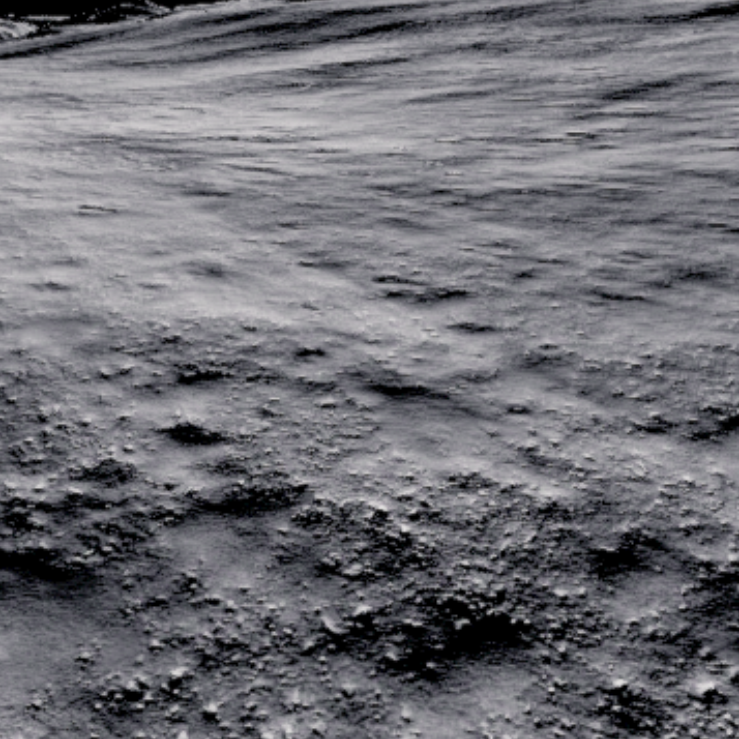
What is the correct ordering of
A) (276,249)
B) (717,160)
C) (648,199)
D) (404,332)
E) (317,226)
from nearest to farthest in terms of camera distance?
1. (404,332)
2. (276,249)
3. (317,226)
4. (648,199)
5. (717,160)

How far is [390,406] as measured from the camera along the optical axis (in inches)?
286

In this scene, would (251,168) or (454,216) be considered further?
(251,168)

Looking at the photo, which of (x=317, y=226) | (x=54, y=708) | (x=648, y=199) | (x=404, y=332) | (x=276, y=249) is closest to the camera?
(x=54, y=708)

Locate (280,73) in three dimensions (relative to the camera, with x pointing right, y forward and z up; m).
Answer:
(-5.98, 42.79, 19.95)

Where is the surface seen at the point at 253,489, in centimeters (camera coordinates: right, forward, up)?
(-104, 600, -104)

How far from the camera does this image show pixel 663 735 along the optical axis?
4.40 metres

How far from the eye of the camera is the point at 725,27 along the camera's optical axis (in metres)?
39.3

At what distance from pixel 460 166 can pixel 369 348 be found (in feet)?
33.5

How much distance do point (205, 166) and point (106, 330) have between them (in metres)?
10.1

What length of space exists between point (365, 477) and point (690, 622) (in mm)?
2794

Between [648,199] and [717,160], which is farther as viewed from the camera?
[717,160]

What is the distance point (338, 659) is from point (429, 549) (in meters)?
1.20

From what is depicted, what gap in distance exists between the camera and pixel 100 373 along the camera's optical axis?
7408 millimetres

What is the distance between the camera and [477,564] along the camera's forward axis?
5.43 m

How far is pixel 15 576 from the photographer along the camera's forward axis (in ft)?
16.6

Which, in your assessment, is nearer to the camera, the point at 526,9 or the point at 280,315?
the point at 280,315

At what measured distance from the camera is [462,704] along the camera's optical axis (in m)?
4.48

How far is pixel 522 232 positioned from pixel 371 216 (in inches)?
118

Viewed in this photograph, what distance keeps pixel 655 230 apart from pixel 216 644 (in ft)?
35.5

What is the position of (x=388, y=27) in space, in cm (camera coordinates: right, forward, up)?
(175, 6095, 3283)

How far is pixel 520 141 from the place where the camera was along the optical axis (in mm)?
19482

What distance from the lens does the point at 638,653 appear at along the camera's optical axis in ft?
16.0
